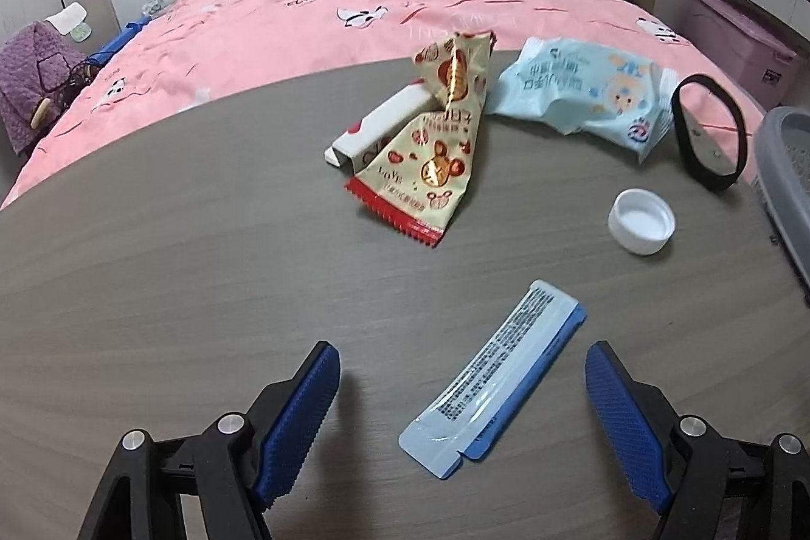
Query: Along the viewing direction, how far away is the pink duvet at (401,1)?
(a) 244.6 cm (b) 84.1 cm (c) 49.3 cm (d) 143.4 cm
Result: c
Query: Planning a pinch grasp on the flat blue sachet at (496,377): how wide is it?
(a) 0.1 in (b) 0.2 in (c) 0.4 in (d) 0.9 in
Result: d
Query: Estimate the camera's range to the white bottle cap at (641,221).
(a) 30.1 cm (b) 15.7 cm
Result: b
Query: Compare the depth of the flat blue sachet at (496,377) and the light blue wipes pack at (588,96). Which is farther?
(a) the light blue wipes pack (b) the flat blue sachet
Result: a
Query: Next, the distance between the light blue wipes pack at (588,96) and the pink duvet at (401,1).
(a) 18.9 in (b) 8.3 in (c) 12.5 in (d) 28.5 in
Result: a
